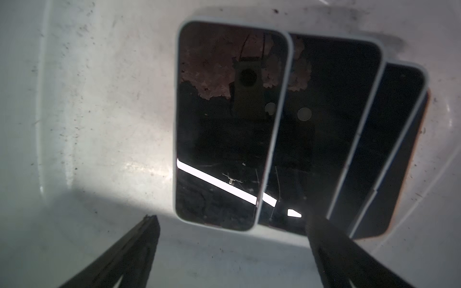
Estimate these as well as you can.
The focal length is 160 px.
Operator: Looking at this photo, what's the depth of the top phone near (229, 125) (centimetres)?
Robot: 12.1cm
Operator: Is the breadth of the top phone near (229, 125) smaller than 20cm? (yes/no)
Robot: yes
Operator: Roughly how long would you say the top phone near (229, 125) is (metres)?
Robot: 0.150m
